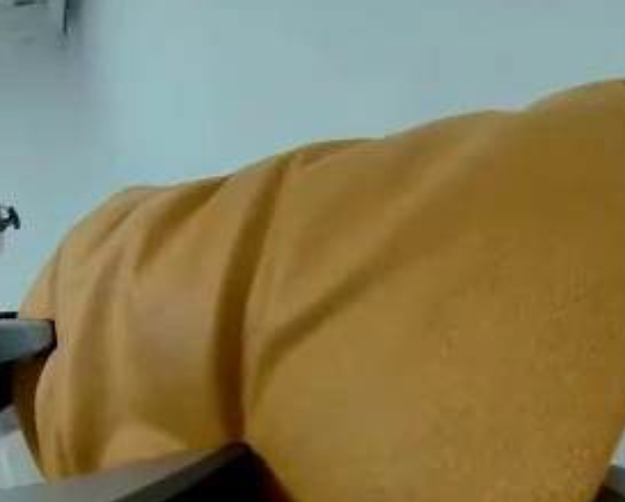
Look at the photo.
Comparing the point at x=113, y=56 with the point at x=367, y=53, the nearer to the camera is the point at x=367, y=53.
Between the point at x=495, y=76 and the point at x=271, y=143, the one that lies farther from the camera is the point at x=271, y=143.
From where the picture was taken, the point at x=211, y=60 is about 62.0 cm away.
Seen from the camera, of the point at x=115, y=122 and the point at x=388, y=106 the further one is the point at x=115, y=122.
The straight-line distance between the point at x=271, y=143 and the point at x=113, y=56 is 118.3 cm.
